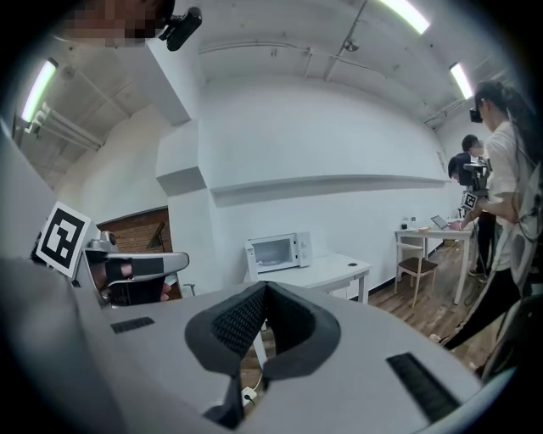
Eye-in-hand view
Q: Tell me: the point at (339, 286) or the point at (305, 227), which is nearer the camera?
A: The point at (339, 286)
Q: Depth-wise, which is further back, the point at (361, 158) or the microwave seen at (278, 252)?
A: The point at (361, 158)
Q: How far is the point at (241, 264) from me, looking through this camera (cm)?
A: Approx. 115.2 cm
Q: Checking: how far is the point at (311, 182) from my camera right now (cm)?
A: Approx. 125.2 cm
Q: The point at (196, 178) — depth (cm)?
A: Approx. 92.3 cm
